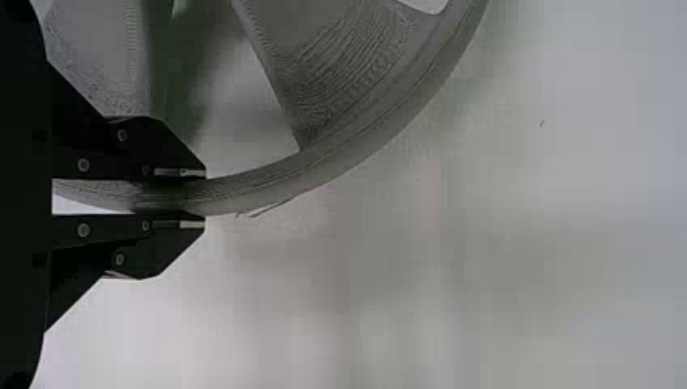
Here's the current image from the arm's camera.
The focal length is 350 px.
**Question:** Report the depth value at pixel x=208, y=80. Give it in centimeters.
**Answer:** 20.3

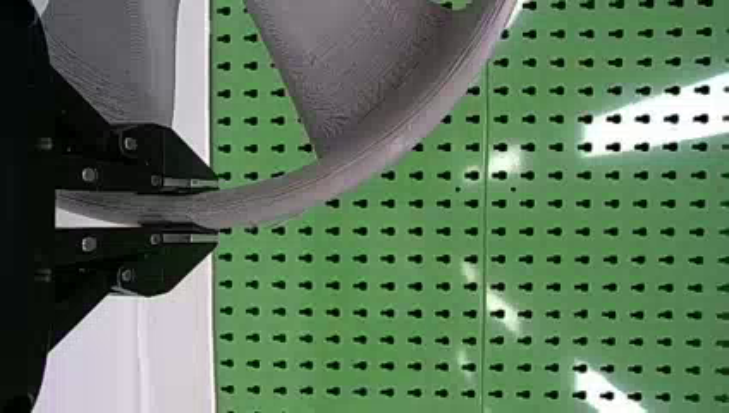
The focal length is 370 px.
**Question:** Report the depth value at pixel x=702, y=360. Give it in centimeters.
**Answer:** 65.4

